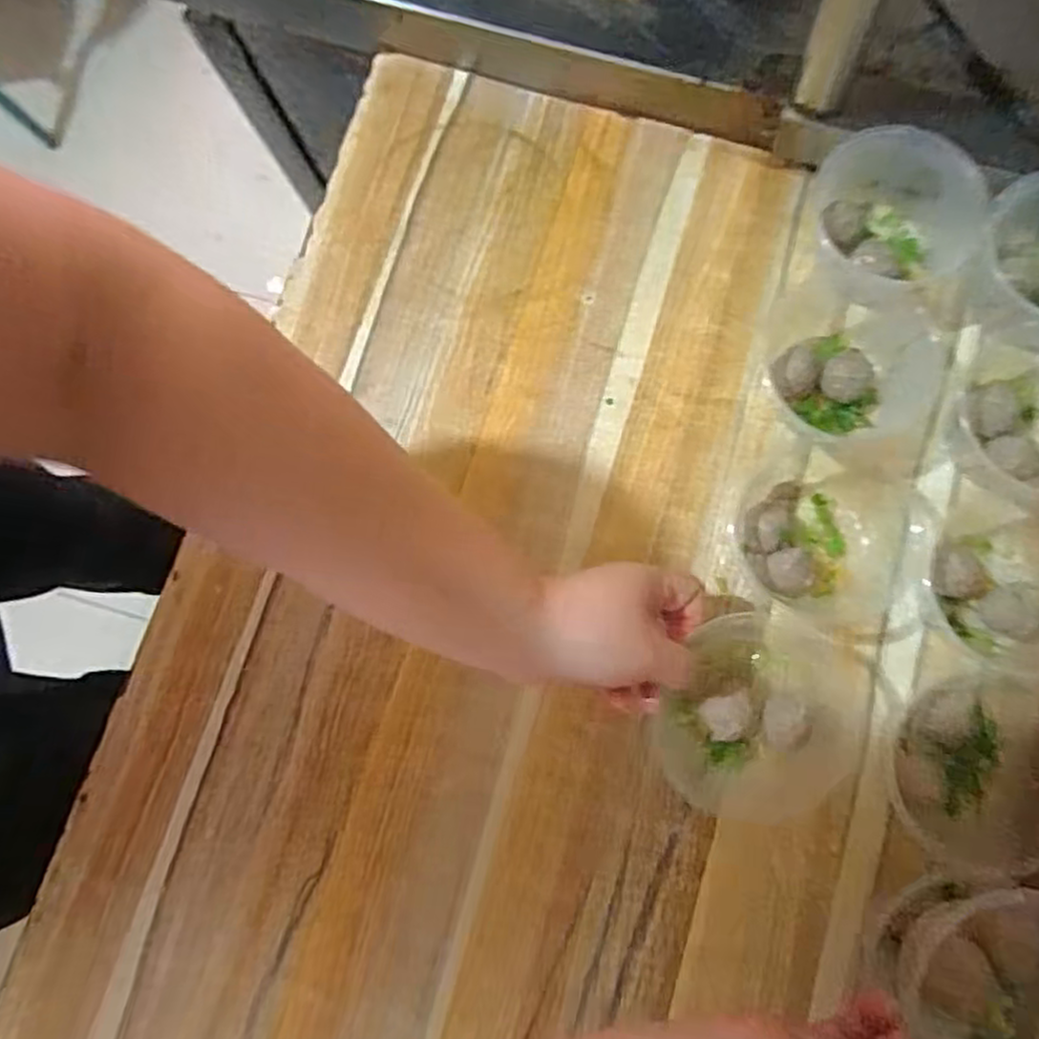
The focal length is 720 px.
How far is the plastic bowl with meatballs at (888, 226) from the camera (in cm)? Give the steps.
Endpoints: (807, 198), (990, 198)
Physical size ≈ 12.4 cm
Size in pixels = 990 − 807 = 183 px
Depth = focal length × physical size ÷ size in pixels = 720 × 12.4 ÷ 183 = 48.8 cm
